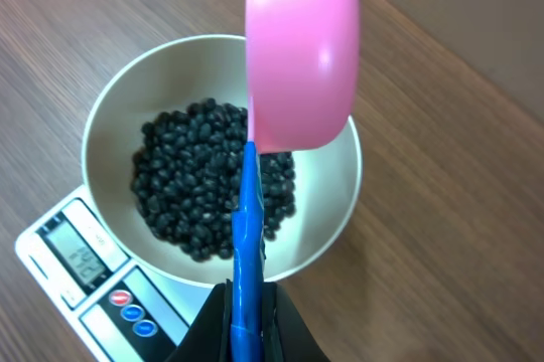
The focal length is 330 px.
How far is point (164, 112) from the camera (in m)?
0.250
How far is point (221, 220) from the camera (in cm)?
23.3
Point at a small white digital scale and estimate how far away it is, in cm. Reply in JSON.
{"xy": [129, 310], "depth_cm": 23.6}
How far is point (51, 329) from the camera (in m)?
0.244
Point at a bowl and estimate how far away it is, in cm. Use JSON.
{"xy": [189, 70], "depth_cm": 23.8}
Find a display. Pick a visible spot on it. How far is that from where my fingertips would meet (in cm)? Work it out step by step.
Where the fingertips would meet: at (249, 300), depth ≈ 9.5 cm
Display: at (83, 260), depth ≈ 24.6 cm
Forward = object depth − fingertip depth = 24.6 − 9.5 = 15.1 cm
Right of the fingertips ≈ -12.6 cm
Down from the fingertips ≈ 2.6 cm
Straight-line distance = √(forward² + right² + down²) = √(15.1² + (-12.6)² + 2.6²) = 19.8 cm
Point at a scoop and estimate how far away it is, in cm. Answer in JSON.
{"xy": [301, 31], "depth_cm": 10.1}
